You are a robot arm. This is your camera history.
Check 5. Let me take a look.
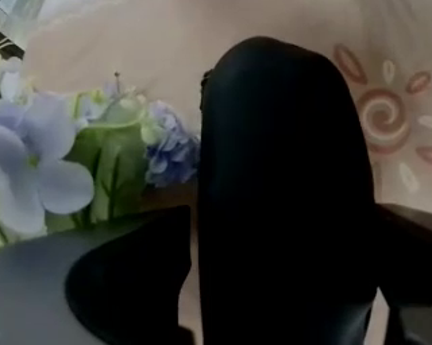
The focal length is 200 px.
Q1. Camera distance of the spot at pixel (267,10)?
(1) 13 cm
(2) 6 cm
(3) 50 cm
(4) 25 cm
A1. 1

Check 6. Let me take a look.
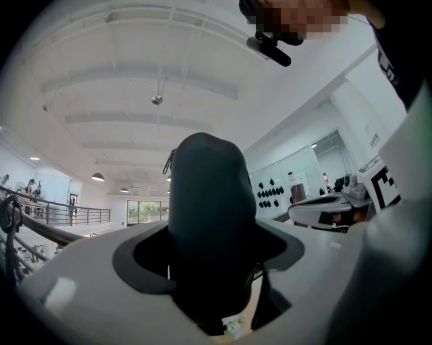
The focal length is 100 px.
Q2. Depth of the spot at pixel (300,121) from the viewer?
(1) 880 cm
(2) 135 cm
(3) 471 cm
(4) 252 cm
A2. 4

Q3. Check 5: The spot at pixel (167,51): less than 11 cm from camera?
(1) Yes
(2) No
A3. 2

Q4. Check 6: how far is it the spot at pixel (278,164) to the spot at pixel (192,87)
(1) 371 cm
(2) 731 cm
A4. 1

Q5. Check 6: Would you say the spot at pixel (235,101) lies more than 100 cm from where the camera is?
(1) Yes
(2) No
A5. 1

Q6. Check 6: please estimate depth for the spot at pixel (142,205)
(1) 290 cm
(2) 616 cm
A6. 2

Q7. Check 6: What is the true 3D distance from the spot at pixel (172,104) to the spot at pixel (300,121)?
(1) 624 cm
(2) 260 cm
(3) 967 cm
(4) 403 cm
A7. 4

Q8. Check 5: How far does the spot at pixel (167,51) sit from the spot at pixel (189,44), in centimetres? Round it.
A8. 2 cm

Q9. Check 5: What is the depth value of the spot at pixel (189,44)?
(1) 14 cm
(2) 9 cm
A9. 1

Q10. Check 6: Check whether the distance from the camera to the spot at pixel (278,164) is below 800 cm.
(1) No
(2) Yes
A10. 2

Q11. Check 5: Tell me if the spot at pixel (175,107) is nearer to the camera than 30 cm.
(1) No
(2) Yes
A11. 2

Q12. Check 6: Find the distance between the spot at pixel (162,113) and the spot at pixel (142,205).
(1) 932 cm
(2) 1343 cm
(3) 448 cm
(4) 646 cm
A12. 4

